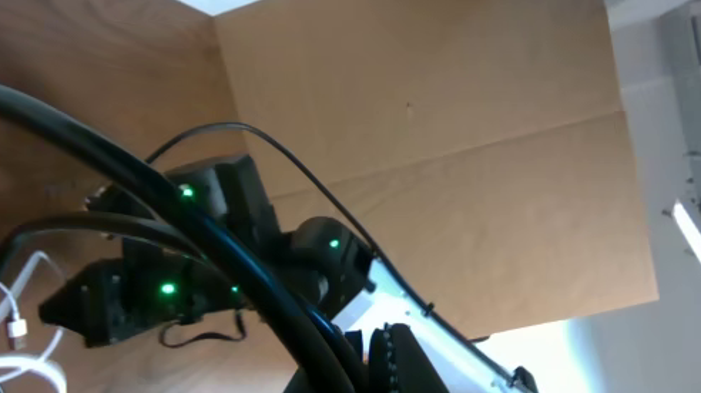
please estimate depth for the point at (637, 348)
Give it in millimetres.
roughly 3222 millimetres

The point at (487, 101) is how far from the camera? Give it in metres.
roughly 0.908 metres

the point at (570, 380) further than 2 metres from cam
yep

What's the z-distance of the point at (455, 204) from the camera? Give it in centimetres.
roughly 96.0 centimetres

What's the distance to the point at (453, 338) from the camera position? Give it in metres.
roughly 0.392 metres

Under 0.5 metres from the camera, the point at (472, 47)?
nope

